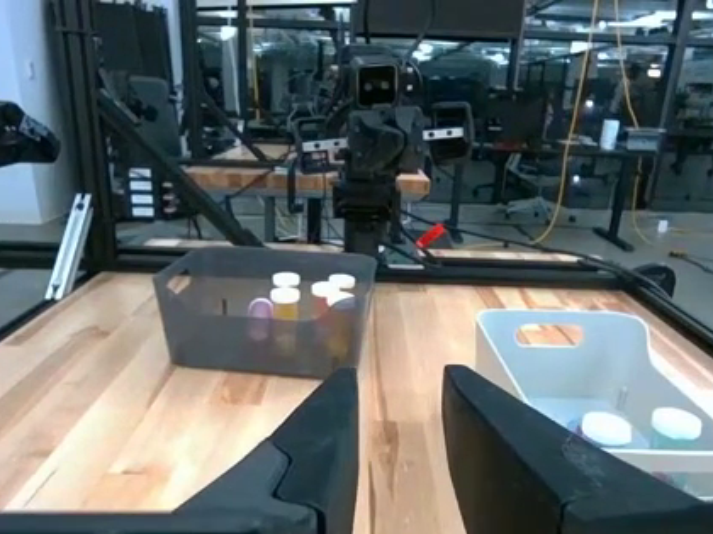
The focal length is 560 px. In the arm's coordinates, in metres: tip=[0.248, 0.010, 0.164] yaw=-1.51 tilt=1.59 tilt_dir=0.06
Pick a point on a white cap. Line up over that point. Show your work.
White cap: at (605, 429)
Spot straight below the gripper: below the image
Error right in the image: about 0.153 m
Error up in the image: about 0.204 m
Image right, in the arm's axes = (cos(yaw), sin(yaw)) = (cos(-1.51), sin(-1.51)) = (0.061, -0.998)
Image up, in the arm's axes = (-sin(yaw), cos(yaw)) = (0.998, 0.061)
Move = error right * image right + error up * image up = 0.153 * (0.061, -0.998) + 0.204 * (0.998, 0.061) = (0.213, -0.140) m
New position = tip + move = (0.248, 0.010) + (0.213, -0.140) = (0.461, -0.130) m
Distance to move = sqrt(0.213^2 + (-0.140)^2) = 0.255 m
Lined up already (within 0.02 m)? 0.255 >= 0.02, so no
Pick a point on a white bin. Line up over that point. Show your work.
White bin: at (593, 375)
Spot straight below the gripper: below the image
Error right in the image: about 0.192 m
Error up in the image: about 0.314 m
Image right, in the arm's axes = (cos(yaw), sin(yaw)) = (cos(-1.51), sin(-1.51)) = (0.061, -0.998)
Image up, in the arm's axes = (-sin(yaw), cos(yaw)) = (0.998, 0.061)
Move = error right * image right + error up * image up = 0.192 * (0.061, -0.998) + 0.314 * (0.998, 0.061) = (0.325, -0.172) m
New position = tip + move = (0.248, 0.010) + (0.325, -0.172) = (0.573, -0.162) m
Distance to move = sqrt(0.325^2 + (-0.172)^2) = 0.368 m
Lined up already (within 0.02 m)? 0.368 >= 0.02, so no
